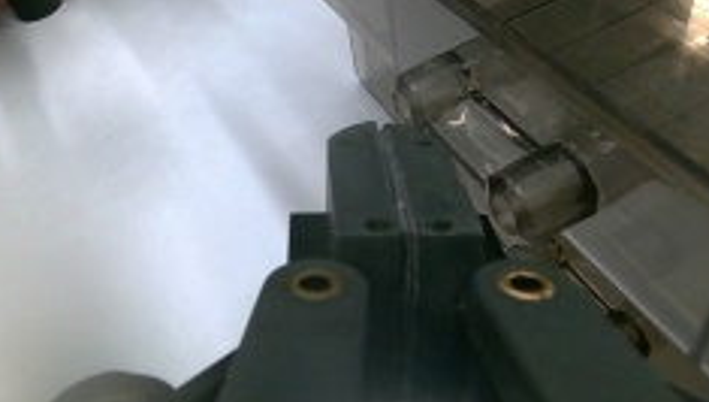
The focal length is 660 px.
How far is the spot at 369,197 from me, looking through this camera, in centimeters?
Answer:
8.8cm
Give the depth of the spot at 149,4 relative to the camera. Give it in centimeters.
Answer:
30.3cm
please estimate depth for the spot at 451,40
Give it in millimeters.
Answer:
95mm
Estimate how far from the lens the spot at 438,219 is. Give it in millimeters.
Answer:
81mm
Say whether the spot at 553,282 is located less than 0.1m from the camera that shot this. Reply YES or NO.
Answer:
YES
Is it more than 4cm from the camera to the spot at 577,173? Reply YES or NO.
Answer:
YES
